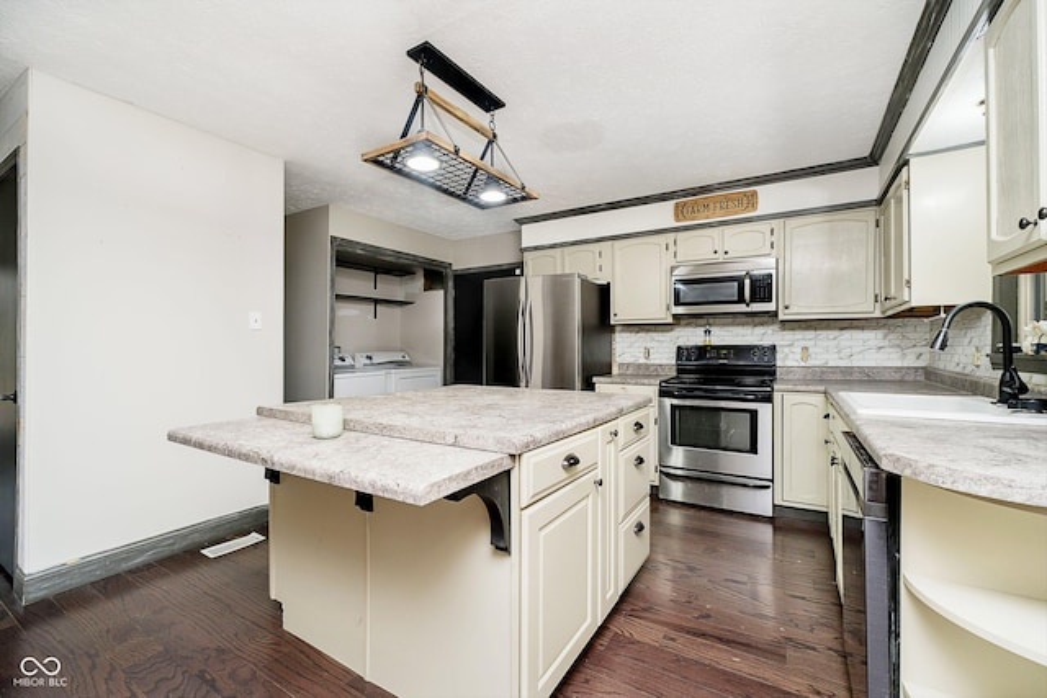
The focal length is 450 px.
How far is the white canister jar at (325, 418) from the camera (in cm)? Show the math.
Edge pixels: (327, 402), (327, 439)
Physical size ≈ 11.4 cm
Size in the image = 439 - 402 = 37 px
Distance from the camera = focal length × physical size / size in the image = 450 × 11.4 / 37 = 138.6 cm
